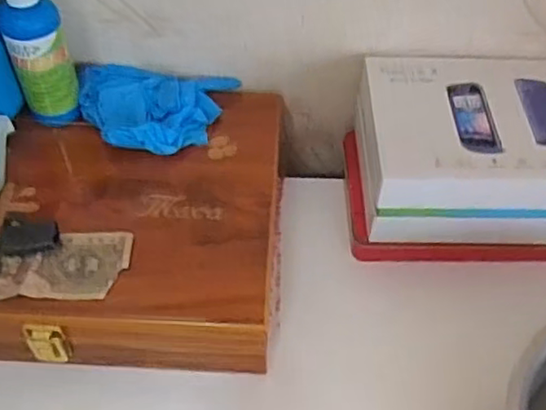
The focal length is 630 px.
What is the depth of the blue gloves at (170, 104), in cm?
48.6
